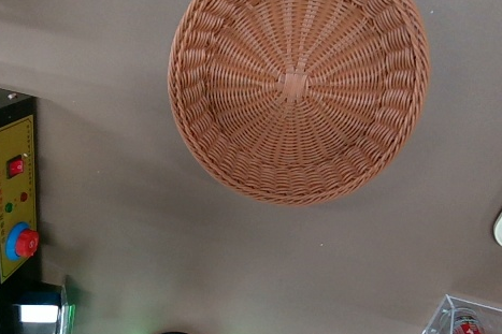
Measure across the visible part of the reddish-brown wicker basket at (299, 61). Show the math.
Real size ~ 28.9 cm
Opposite edges: (169, 75), (428, 75)
Size in the image = 428 - 169 = 259 px
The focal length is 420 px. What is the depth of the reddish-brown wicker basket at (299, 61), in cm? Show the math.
Depth = focal length * real size / size in the image = 420 * 28.9 / 259 = 46.9 cm
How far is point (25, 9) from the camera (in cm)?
53.4
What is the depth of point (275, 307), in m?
0.68
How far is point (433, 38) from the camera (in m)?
0.48
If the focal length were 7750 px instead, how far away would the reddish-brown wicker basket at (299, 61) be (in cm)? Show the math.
Depth = focal length * real size / size in the image = 7750 * 28.9 / 259 = 864.8 cm
